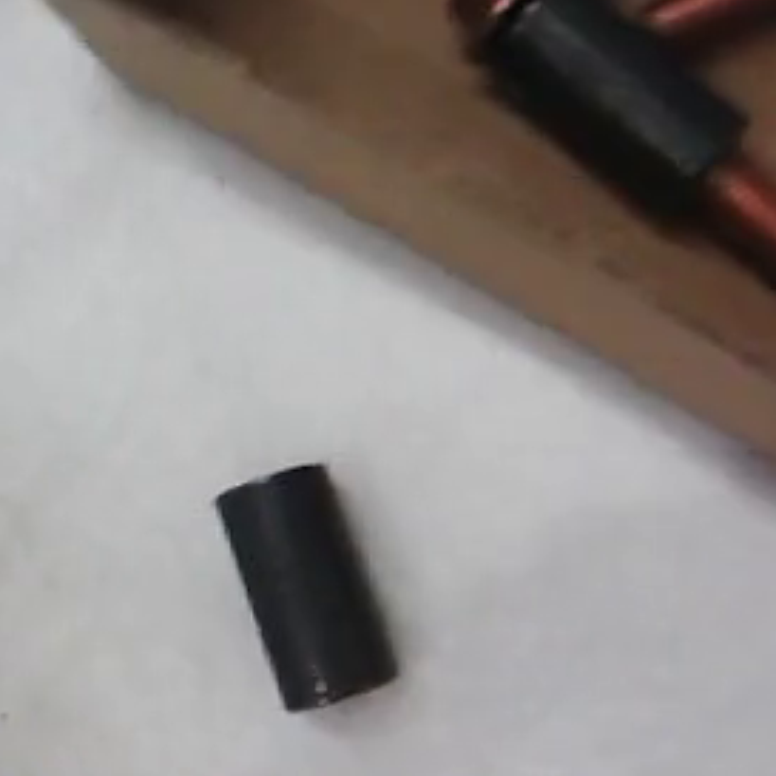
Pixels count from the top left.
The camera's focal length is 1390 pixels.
Q: Looking at this picture, how long is the short black sleeve (inches)?
A: 1.3 inches
Q: Please check if the short black sleeve's width goes beyond 1.6 inches. Reply YES or NO.
A: NO
Q: What depth would a depth sensor at the camera report for the short black sleeve (inches)?
A: 7.9 inches
